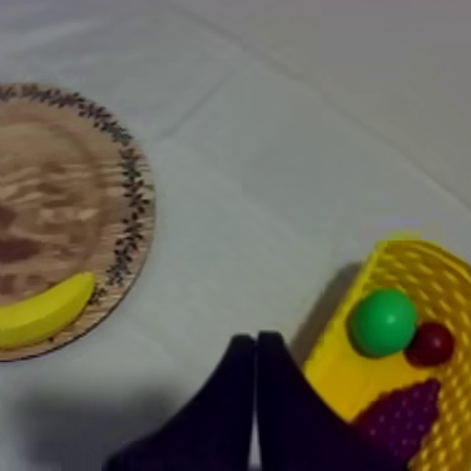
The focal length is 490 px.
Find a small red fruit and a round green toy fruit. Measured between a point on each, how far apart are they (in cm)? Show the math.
Small red fruit: pixel (431, 342), depth ≈ 45.3 cm
Round green toy fruit: pixel (382, 322), depth ≈ 43.0 cm
Offset across the image ≈ 6.1 cm
Depth offset = 45.3 - 43.0 = 2.3 cm
Total distance = sqrt(offset across the image^2 + depth offset^2) = sqrt(6.1^2 + 2.3^2) = 6.5 cm
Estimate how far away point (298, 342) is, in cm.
45.1
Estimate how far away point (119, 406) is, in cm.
37.1
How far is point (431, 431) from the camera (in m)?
0.413
